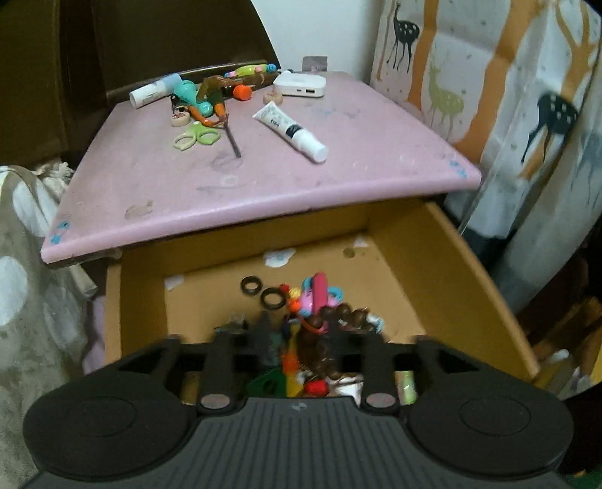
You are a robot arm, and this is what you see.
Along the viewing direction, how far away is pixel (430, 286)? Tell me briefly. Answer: The camera is 33.5 cm from pixel (430, 286).
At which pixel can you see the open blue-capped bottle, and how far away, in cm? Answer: I don't see the open blue-capped bottle anywhere in the frame.
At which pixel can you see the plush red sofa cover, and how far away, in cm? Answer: This photo doesn't show any plush red sofa cover.
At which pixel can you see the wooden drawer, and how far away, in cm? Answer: (433, 263), 32.1 cm
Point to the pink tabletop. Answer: (263, 181)
